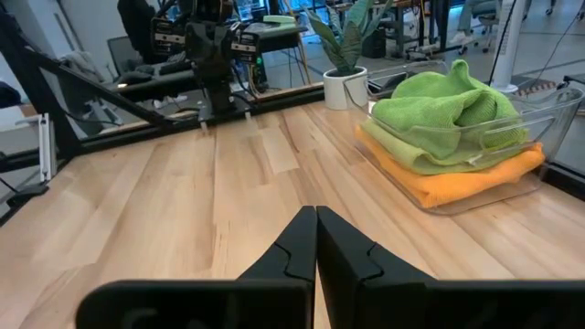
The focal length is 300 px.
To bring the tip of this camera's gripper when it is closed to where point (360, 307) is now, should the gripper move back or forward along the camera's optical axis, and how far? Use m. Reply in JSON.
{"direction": "back", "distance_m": 0.049}

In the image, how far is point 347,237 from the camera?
79 millimetres

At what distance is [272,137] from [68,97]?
1.555ft

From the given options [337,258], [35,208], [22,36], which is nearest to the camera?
[337,258]

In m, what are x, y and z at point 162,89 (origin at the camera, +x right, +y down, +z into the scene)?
(-0.474, -0.288, 1.081)

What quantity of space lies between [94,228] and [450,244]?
44.9cm

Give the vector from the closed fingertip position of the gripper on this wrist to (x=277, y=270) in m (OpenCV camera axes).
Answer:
(-0.013, 0.003, -0.048)

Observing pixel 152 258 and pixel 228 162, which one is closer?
pixel 152 258

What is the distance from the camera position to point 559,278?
9.61 inches

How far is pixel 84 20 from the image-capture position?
13.877 feet

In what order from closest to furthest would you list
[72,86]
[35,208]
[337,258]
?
[337,258]
[35,208]
[72,86]

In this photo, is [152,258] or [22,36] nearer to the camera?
[152,258]

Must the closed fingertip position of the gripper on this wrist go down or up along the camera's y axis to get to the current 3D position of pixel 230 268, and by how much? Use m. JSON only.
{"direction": "down", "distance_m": 0.087}

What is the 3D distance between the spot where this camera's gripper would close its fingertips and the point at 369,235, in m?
0.230

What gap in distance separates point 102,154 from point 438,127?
67.5cm

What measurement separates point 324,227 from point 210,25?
21.09 inches

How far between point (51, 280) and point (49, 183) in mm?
326

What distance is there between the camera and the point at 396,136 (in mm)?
375

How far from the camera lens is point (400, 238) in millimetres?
310

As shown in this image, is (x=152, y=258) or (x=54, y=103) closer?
(x=152, y=258)

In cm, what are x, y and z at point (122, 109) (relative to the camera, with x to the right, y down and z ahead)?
(-41.3, -14.2, 71.6)

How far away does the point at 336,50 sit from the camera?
24.80 inches

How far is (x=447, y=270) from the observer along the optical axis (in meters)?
0.268

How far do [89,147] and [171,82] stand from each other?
47.8 cm

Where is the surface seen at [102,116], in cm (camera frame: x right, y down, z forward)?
(-46.8, -12.6, 72.7)

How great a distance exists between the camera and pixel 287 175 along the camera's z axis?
454 mm

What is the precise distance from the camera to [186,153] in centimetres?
58.6
